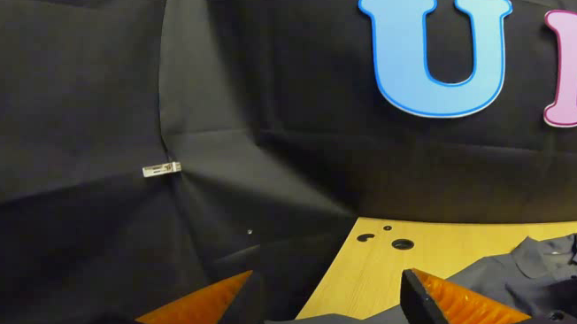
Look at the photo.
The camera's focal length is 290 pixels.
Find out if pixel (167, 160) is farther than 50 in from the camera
no
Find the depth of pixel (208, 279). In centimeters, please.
~69.7 cm
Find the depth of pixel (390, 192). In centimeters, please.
~69.2 cm
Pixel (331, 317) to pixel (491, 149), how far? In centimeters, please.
~51.7 cm
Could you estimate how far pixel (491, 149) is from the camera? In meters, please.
~0.514 m
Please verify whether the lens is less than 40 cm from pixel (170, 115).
no
